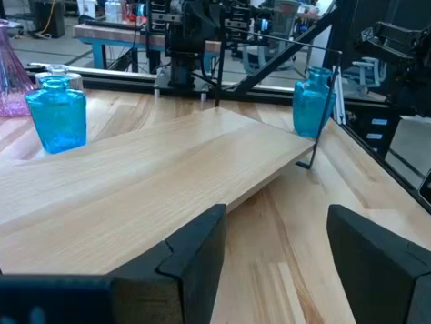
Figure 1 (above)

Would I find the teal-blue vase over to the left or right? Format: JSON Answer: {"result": "left"}
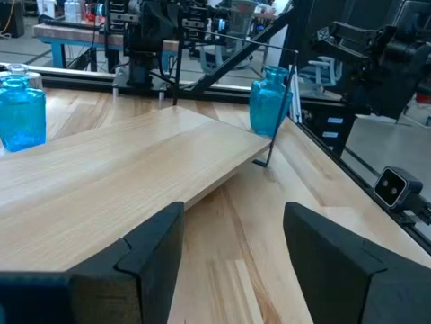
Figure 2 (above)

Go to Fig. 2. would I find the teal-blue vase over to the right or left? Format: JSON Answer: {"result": "left"}
